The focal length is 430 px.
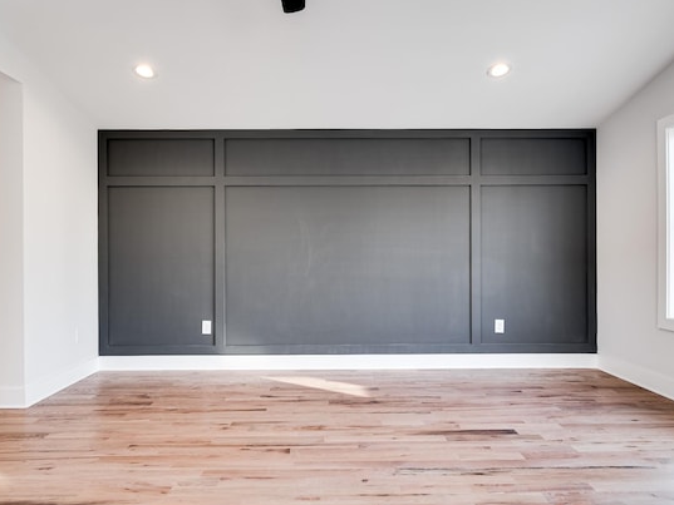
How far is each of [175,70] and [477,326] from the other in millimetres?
3275

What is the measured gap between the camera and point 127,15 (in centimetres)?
260

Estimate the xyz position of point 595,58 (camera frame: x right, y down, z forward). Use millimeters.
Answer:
(1813, -1366, 3028)

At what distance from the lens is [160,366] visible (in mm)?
3853

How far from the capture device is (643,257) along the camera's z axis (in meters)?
3.42

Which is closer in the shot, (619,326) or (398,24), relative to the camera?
(398,24)

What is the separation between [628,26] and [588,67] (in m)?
0.38

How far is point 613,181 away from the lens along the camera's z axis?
3.75m

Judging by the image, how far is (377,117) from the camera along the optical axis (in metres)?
3.71

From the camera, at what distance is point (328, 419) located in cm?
274

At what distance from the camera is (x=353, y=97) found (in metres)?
3.43

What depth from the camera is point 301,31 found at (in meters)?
2.78

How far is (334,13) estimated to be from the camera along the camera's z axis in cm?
264

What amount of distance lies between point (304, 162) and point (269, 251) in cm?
88

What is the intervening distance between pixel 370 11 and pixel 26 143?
250 cm

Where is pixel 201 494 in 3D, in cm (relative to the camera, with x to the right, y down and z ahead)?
(-60, 107, 188)

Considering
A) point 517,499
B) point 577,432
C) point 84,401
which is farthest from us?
point 84,401

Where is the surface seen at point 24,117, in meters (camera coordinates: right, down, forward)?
(-2.16, -0.94, 2.92)

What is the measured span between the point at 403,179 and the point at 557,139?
4.81 feet

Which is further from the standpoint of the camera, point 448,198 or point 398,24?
point 448,198

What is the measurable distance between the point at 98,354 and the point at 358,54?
337 cm

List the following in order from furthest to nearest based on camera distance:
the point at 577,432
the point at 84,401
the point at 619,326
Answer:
the point at 619,326
the point at 84,401
the point at 577,432

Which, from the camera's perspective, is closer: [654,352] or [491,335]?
[654,352]
